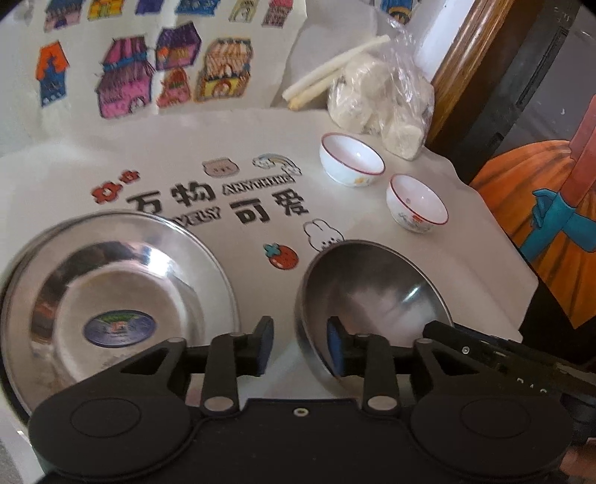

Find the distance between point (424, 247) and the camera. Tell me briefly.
Approximately 31.6 centimeters.
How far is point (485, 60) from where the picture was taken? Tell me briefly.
38.4 centimeters from the camera.
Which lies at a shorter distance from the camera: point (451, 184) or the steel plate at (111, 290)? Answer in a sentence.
The steel plate at (111, 290) sits closer.
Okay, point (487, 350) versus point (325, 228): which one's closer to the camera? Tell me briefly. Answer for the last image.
Looks like point (487, 350).
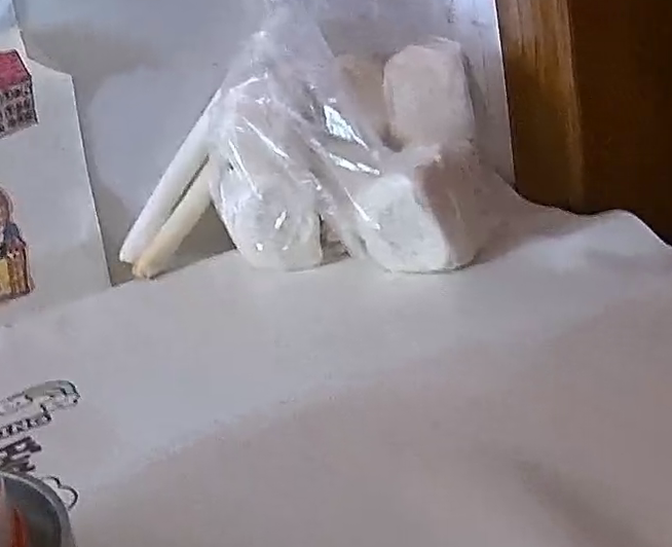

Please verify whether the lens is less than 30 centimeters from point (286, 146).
No.
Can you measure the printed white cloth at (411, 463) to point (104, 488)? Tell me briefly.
About 13.5 centimeters apart.
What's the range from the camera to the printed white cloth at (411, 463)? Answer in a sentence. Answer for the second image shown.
Its depth is about 29.9 centimeters.
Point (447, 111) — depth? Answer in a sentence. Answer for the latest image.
I'd estimate 50.2 centimeters.
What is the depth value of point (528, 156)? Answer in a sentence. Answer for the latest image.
Point (528, 156) sits about 62.8 centimeters away.
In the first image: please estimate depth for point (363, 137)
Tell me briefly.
45.4 centimeters.
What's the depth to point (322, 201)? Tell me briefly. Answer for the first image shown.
Somewhere near 30.2 centimeters.
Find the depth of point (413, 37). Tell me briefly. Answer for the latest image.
56.3 centimeters or so.
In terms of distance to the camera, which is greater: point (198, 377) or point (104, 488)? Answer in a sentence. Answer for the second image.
Point (198, 377) is the farther one.
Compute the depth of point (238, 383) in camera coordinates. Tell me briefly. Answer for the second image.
39.2 centimeters from the camera.
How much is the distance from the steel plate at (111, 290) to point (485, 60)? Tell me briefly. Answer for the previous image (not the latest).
Approximately 72.5 centimeters.
